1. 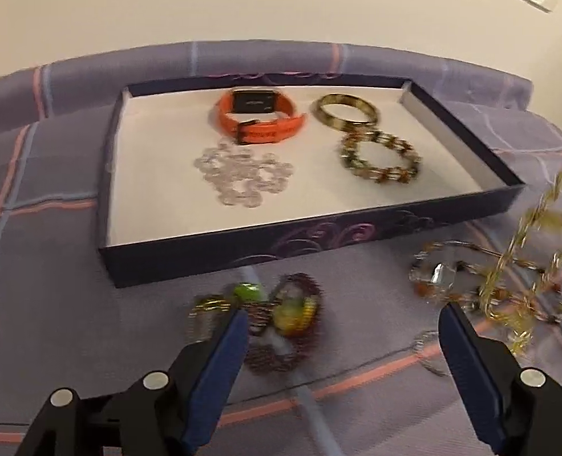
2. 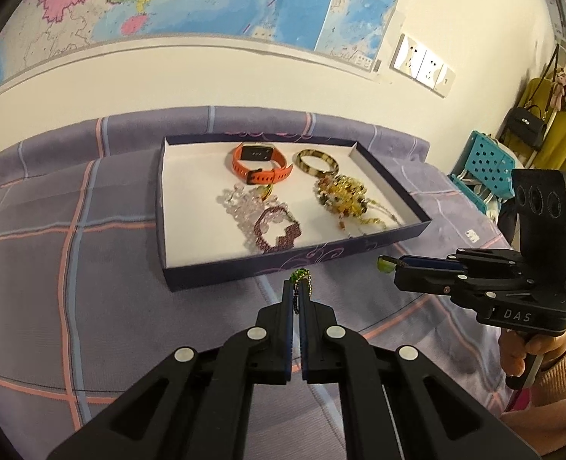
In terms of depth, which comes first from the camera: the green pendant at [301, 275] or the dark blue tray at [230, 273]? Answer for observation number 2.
green pendant

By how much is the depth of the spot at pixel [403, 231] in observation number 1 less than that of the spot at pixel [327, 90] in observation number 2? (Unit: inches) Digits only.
5.7

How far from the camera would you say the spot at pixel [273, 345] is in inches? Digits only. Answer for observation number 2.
3.0

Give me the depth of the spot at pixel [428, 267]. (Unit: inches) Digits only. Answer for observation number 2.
5.5

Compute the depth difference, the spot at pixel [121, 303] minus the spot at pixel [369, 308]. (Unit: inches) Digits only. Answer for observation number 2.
-2.0

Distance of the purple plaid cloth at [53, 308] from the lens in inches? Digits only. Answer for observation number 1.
6.1

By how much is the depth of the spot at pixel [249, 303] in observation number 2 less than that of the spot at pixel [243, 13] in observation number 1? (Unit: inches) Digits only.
6.2

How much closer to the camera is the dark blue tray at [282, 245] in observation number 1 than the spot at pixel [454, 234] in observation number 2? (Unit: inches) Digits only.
4.6

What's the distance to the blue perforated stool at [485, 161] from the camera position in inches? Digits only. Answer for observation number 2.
24.1

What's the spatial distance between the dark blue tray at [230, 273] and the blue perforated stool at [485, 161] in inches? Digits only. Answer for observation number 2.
38.1

